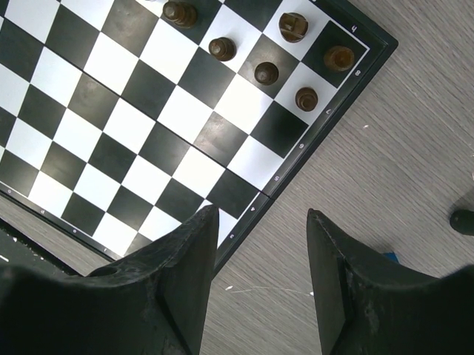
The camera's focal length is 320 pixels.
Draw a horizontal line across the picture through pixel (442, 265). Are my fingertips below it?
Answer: no
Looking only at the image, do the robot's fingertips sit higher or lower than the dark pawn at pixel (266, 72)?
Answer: lower
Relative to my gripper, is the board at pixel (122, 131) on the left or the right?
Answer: left
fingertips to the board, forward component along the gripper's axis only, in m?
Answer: 0.102 m
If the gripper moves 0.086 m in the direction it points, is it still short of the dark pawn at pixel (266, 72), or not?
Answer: yes
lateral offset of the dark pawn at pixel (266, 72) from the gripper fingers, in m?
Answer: 0.002 m right
